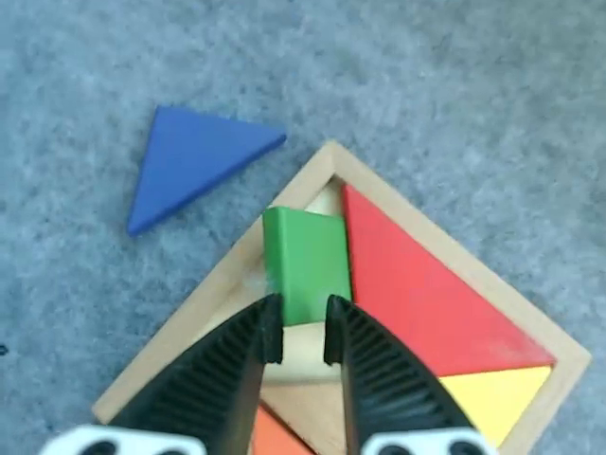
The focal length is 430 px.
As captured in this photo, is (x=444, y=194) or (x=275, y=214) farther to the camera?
(x=444, y=194)

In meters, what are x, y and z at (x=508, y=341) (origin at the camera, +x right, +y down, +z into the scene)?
(0.067, 0.039, 0.148)

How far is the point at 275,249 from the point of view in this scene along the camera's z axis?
12.3 centimetres

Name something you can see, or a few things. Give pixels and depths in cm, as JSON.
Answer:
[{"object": "red triangle", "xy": [417, 285], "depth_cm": 14.8}]

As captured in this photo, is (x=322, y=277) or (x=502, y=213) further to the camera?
(x=502, y=213)

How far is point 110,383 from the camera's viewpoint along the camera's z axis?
145mm

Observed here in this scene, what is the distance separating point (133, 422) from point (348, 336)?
5.0 centimetres

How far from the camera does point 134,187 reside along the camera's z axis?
6.15 inches

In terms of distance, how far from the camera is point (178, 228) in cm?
15.5

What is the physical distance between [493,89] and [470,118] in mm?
16

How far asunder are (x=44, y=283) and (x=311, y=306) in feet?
0.313

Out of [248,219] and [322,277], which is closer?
[322,277]

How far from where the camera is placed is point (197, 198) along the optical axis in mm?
158

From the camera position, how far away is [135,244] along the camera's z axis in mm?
153

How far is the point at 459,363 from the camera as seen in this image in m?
0.145

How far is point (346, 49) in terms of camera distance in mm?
171

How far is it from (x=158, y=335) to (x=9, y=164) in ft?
0.274

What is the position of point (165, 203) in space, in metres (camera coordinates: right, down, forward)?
(-0.051, -0.008, 0.147)
